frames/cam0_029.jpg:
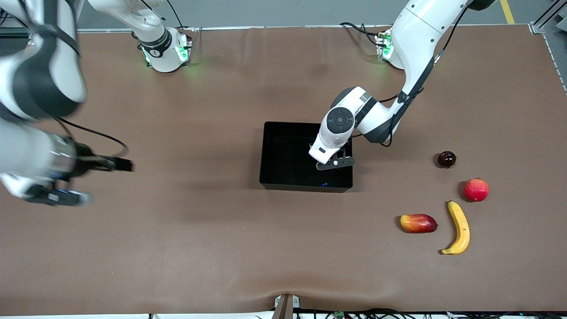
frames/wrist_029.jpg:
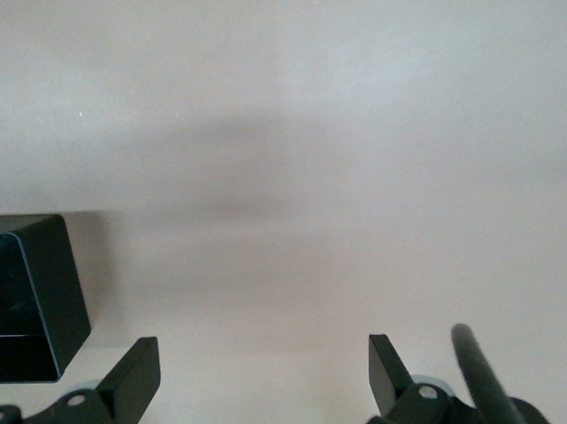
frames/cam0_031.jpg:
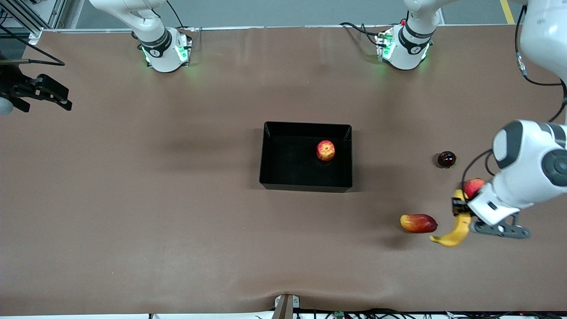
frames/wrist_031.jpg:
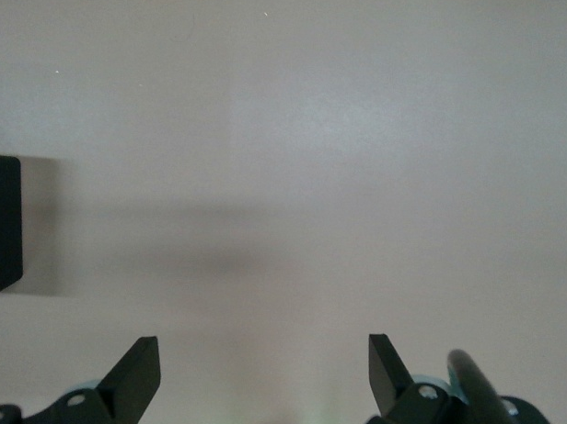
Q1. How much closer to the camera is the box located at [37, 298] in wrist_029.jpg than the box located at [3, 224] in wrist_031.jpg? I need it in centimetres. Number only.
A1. 10.1

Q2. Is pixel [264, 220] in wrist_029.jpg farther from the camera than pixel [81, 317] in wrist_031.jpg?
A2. No.

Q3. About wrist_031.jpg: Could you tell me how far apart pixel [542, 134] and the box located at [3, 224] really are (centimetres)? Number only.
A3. 92.6

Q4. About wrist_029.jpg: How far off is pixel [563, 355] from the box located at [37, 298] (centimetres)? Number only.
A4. 81.4

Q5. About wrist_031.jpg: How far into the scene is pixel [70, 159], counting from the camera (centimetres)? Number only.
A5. 61.9

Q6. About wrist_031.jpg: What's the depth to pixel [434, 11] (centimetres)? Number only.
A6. 58.4

